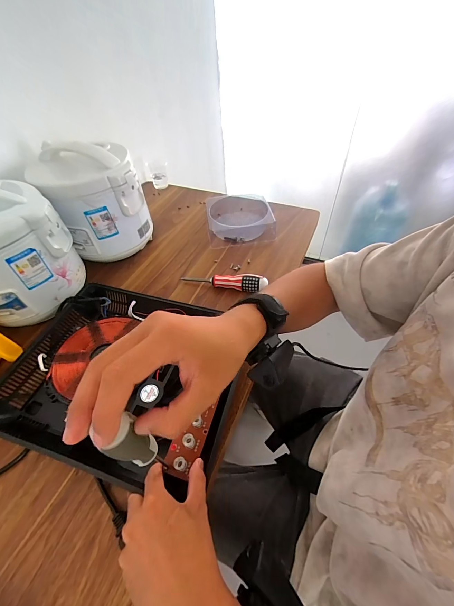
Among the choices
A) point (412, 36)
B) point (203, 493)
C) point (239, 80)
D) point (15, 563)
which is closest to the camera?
point (203, 493)

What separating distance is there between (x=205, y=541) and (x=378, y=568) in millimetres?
179

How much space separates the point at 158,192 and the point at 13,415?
0.755 metres

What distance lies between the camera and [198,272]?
1.983ft

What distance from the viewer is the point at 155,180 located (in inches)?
35.89

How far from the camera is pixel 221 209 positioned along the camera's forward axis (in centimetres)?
75.2

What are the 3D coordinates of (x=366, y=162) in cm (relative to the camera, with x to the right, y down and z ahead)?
(65.7, -66.0, 122.3)

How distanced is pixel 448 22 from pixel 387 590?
3.847 ft

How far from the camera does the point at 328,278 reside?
1.133ft

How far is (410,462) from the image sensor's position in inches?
8.87

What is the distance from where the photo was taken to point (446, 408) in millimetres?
223

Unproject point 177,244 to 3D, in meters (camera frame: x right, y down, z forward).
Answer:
(-0.129, -0.152, 0.672)

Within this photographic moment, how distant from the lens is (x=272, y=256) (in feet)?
2.025

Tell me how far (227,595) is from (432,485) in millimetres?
172

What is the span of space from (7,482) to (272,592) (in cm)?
35.9

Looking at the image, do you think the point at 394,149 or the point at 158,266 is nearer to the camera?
the point at 158,266

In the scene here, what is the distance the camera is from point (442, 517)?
18.0cm

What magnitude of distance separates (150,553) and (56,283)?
448mm

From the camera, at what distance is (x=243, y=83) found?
2.838 ft

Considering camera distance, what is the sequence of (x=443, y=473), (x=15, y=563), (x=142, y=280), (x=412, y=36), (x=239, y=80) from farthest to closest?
1. (x=239, y=80)
2. (x=412, y=36)
3. (x=142, y=280)
4. (x=15, y=563)
5. (x=443, y=473)

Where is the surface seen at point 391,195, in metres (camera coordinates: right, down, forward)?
(0.820, -0.537, 1.299)

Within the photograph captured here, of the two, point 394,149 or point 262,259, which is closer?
point 262,259

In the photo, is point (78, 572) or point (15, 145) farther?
point (15, 145)
